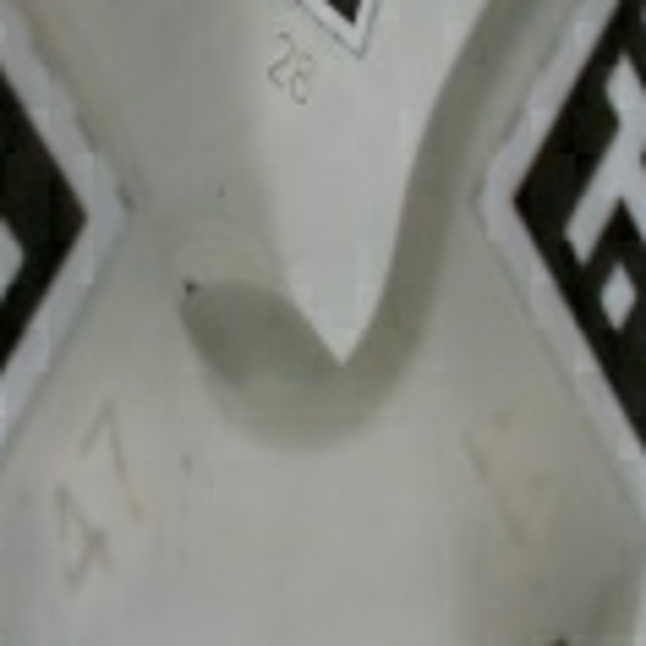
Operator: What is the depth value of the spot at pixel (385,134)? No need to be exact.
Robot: The z-distance from the camera to the spot at pixel (385,134) is 7 in.
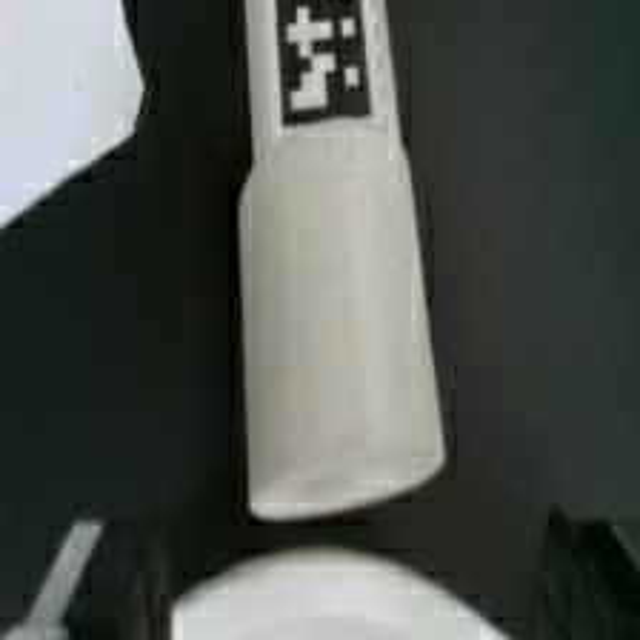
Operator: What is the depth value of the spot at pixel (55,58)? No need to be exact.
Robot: The z-distance from the camera to the spot at pixel (55,58) is 5 in.
